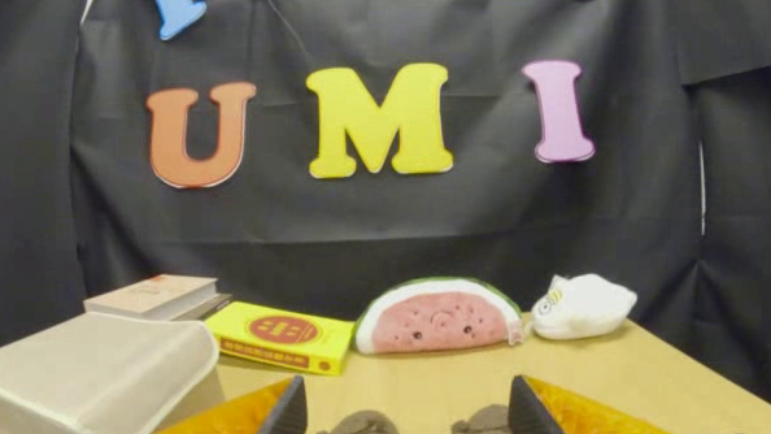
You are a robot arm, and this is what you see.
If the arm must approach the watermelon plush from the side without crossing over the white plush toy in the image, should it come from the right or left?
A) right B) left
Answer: B)
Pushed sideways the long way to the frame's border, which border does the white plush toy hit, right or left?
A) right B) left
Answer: B)
